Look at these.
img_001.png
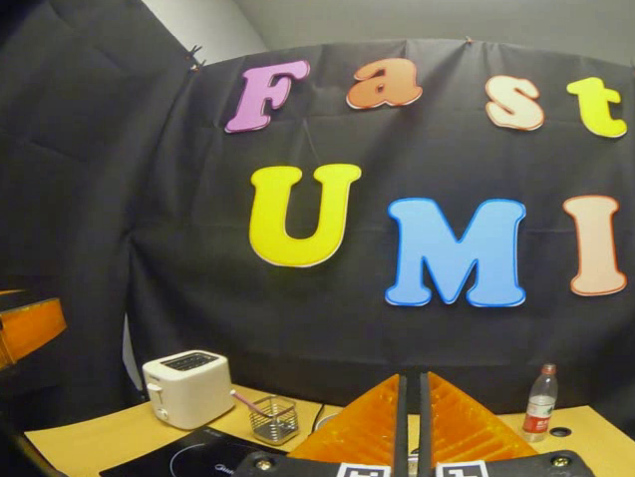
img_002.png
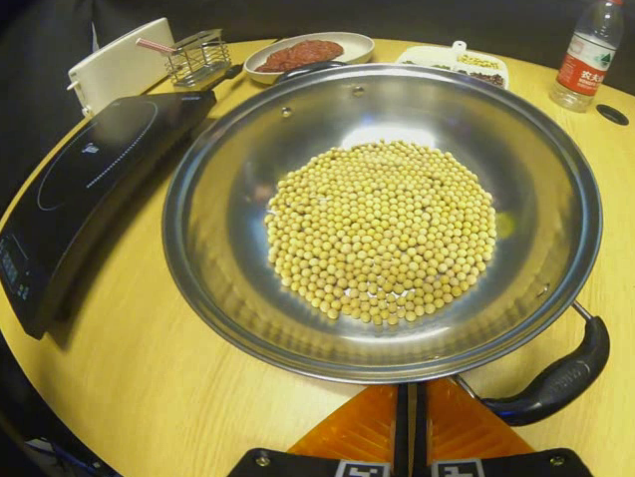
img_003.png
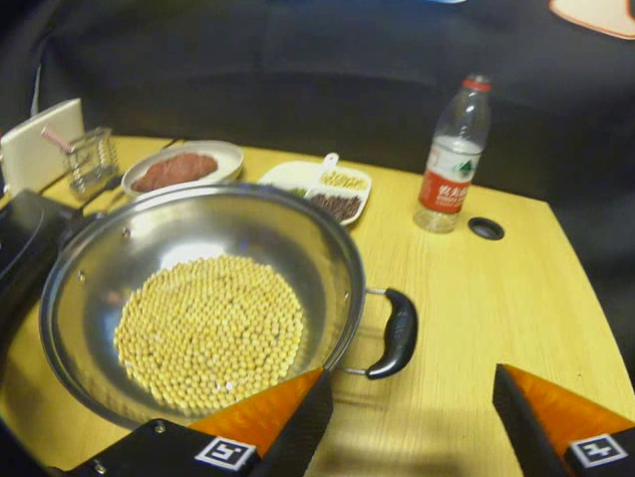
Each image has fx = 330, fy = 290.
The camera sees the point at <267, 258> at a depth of 30.2 centimeters.
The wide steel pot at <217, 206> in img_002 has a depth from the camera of 20.4 centimeters.
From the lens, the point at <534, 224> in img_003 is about 40.3 centimeters away.
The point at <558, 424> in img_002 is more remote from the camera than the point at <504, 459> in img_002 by 6.6 centimeters.
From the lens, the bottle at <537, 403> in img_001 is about 46.0 centimeters away.
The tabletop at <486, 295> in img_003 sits 29.0 centimeters from the camera.
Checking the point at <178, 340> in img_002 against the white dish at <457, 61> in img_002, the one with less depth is the point at <178, 340> in img_002.
